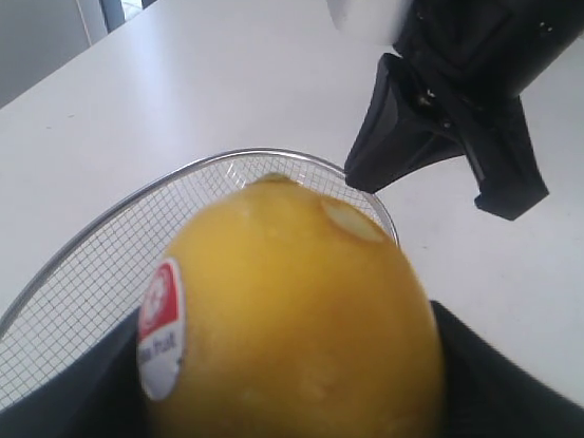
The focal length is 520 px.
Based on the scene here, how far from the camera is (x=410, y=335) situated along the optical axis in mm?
89

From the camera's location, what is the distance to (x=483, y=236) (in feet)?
1.489

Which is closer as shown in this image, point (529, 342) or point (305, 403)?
point (305, 403)

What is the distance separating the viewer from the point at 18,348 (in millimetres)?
330

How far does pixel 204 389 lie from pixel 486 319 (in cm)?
36.1

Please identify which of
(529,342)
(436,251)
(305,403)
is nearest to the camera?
(305,403)

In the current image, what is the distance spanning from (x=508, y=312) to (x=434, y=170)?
0.160m

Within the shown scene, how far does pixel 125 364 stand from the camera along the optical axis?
0.290 ft

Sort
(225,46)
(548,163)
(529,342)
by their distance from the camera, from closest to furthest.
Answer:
(529,342), (548,163), (225,46)

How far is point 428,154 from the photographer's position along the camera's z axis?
0.768 ft

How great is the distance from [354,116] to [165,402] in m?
0.504

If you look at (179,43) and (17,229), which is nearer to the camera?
(17,229)

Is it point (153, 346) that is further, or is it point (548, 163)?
point (548, 163)

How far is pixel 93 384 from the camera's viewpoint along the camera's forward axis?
0.265 feet

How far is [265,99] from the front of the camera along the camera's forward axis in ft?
1.902

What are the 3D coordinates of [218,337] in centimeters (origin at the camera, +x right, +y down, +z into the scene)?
(-1.2, 1.9, 8.3)

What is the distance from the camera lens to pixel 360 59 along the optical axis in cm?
63.4

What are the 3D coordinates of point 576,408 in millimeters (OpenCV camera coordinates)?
(40, 27, 76)

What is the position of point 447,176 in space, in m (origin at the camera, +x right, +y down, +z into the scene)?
(0.149, -0.041, 0.502)

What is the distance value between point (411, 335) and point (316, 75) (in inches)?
21.89

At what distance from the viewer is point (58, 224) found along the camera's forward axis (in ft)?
1.487

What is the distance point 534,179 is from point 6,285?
38.6 centimetres

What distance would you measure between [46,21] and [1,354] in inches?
32.31
